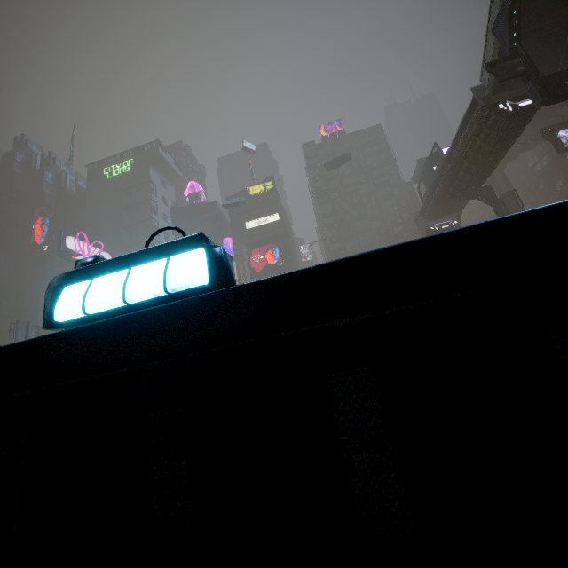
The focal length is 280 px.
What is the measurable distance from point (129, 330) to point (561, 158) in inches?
3189

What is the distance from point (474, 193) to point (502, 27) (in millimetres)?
16047

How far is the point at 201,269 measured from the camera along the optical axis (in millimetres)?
1698

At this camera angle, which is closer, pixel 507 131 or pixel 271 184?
pixel 507 131

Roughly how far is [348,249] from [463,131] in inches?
1331

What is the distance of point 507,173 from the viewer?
225 ft

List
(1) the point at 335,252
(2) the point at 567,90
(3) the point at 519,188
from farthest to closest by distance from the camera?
(3) the point at 519,188 → (1) the point at 335,252 → (2) the point at 567,90

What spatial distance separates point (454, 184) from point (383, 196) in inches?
1137

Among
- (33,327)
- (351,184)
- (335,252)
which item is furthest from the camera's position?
(351,184)

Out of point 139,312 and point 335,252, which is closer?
point 139,312

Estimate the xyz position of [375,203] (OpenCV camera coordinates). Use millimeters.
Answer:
(18810, -16447, 58156)

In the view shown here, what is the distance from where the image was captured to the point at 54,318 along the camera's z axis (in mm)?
1834

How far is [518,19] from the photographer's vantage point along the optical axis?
15867 mm

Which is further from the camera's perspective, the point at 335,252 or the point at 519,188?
the point at 519,188

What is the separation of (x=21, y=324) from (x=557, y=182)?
3721 inches

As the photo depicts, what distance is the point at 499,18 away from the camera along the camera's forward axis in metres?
16.8

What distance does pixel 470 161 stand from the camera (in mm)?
25500

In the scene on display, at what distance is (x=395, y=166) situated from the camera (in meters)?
59.5

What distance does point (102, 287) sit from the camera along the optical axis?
183 centimetres

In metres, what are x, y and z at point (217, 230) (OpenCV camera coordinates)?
(-14.89, -12.09, 63.97)

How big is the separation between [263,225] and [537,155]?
59.2 meters

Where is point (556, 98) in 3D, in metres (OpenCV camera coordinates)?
(14.81, -10.04, 15.41)

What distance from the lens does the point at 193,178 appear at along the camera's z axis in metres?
72.0
